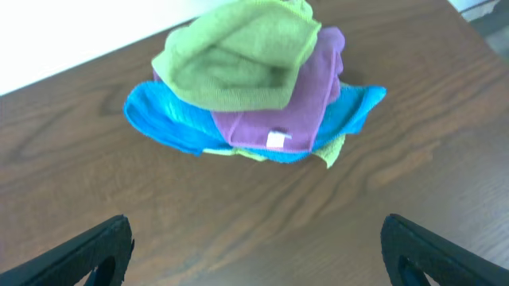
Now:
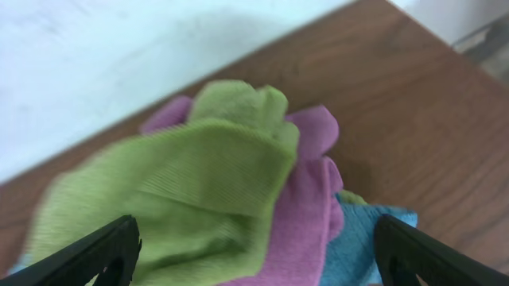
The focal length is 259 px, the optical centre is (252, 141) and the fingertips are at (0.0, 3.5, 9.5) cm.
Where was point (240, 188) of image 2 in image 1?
[284, 47]
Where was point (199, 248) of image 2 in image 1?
[253, 83]
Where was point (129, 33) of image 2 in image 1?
out of view
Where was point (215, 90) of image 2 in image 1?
out of view
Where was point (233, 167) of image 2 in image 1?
[282, 34]
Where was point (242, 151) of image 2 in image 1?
[289, 23]
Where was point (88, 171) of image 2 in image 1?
[191, 27]
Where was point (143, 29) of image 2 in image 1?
out of view
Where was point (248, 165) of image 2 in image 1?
[291, 33]
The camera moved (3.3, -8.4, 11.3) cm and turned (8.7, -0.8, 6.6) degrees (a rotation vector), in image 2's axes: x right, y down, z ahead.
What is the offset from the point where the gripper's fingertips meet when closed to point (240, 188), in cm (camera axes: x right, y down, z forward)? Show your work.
In image 1: (284, 47)
Lens distortion: small
With the camera's turn undone = (284, 47) rotated by (-8.7, 0.8, -6.6) degrees = (278, 86)
Parallax in y = 86 - 188 = -102 px
Pixels from centre = 86 - 141 = -55 px
Depth = (focal length · move down - pixels from centre · move ahead) / parallax = (259 · (-8.4) - (-55) · 11.3) / (-102) = (-2175.6 - (-621.5)) / (-102) = -1554.1 / (-102) = 15.2 cm
Right of the camera = (x - centre x) · depth / focal length = (240 - 252) · 15.2 / 259 = -0.7 cm
Down from the camera = (y - centre y) · depth / focal length = (188 - 141) · 15.2 / 259 = 2.8 cm
Offset = (right, down, depth) - fingertips = (-0.7, 2.8, 15.2) - (0.0, 3.5, 9.5) = (-0.7, -0.7, 5.7) cm
Between the fingers? no
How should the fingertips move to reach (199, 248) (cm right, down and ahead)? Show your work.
In image 1: (253, 83)
Lens distortion: small
With the camera's turn undone = (253, 83) rotated by (-8.7, 0.8, -6.6) degrees = (252, 123)
Parallax in y = 123 - 248 = -125 px
Pixels from centre = 123 - 141 = -18 px
Depth = (focal length · move down - pixels from centre · move ahead) / parallax = (259 · (-8.4) - (-18) · 11.3) / (-125) = (-2175.6 - (-203.4)) / (-125) = -1972.2 / (-125) = 15.8 cm
Right of the camera = (x - centre x) · depth / focal length = (199 - 252) · 15.8 / 259 = -3.2 cm
Down from the camera = (y - centre y) · depth / focal length = (248 - 141) · 15.8 / 259 = 6.5 cm
Offset = (right, down, depth) - fingertips = (-3.2, 6.5, 15.8) - (0.0, 3.5, 9.5) = (-3.2, 3.0, 6.3) cm
Between the fingers? no
